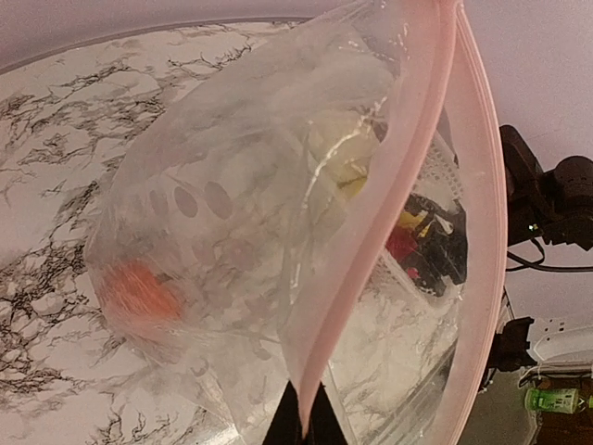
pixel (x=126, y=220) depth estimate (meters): 0.334
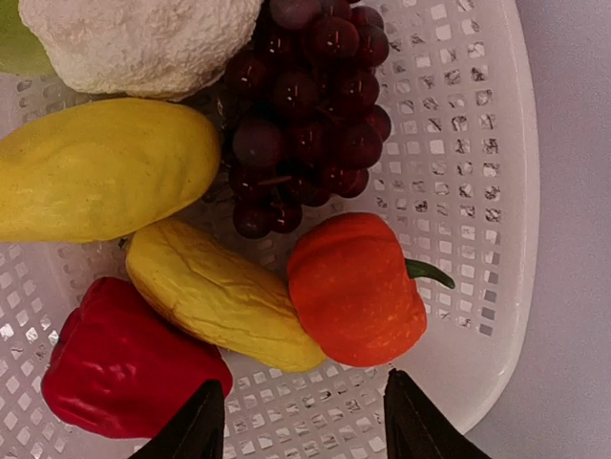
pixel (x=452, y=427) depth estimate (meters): 0.061
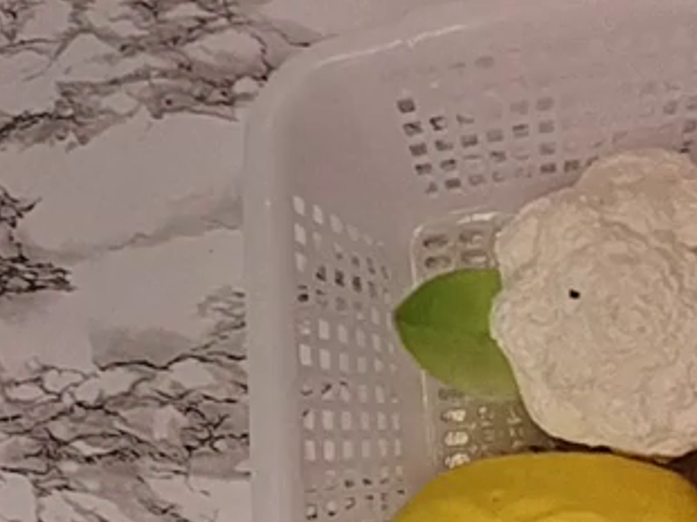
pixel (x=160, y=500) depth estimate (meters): 0.345
